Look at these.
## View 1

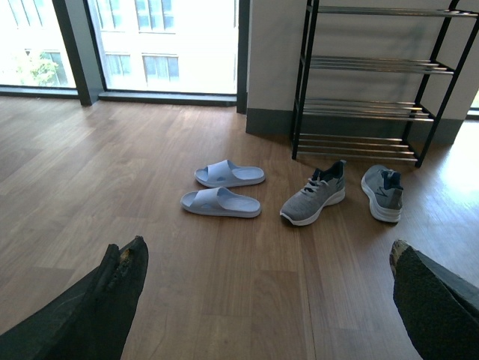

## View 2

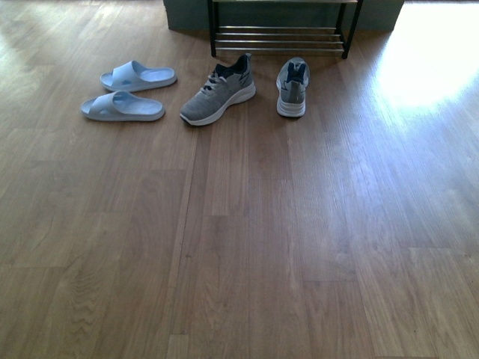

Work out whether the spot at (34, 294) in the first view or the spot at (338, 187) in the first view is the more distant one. spot at (338, 187) in the first view
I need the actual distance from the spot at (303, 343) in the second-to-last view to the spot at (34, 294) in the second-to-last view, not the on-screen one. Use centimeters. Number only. 58.1
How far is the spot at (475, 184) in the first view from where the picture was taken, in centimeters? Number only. 105.5
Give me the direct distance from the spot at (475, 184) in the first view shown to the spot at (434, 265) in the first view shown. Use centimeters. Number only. 125.2
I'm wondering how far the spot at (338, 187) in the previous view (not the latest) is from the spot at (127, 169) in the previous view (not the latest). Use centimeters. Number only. 74.7
